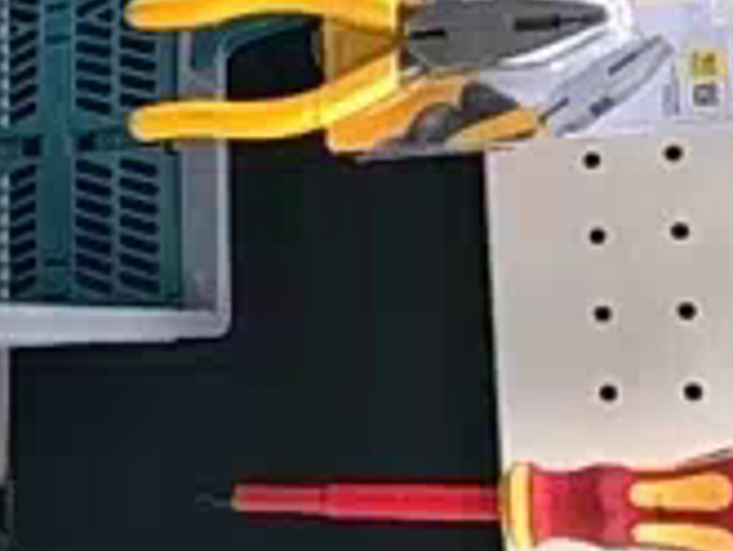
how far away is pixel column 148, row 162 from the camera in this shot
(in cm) It's roughly 41.5 cm from the lens.
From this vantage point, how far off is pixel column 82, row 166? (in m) 0.417 m, roughly.
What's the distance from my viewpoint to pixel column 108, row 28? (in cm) Close to 41.7 cm.
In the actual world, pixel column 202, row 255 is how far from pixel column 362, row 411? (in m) Somewhere around 0.096 m.
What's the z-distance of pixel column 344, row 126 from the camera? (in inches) The depth is 12.5 in.
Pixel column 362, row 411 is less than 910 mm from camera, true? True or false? true
